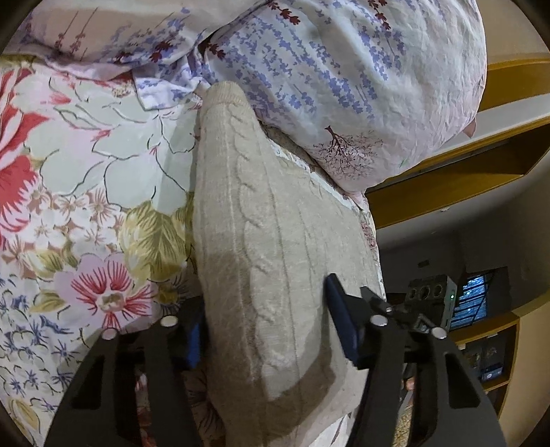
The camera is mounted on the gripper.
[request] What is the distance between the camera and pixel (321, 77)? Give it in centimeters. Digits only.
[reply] 15.9
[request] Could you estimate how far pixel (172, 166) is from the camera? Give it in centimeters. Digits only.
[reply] 11.3
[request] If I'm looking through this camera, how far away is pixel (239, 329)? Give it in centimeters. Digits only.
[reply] 7.5
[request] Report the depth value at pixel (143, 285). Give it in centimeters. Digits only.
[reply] 8.5
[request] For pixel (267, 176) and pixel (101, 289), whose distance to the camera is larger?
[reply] pixel (267, 176)
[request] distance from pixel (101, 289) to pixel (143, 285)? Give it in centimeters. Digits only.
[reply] 2.2
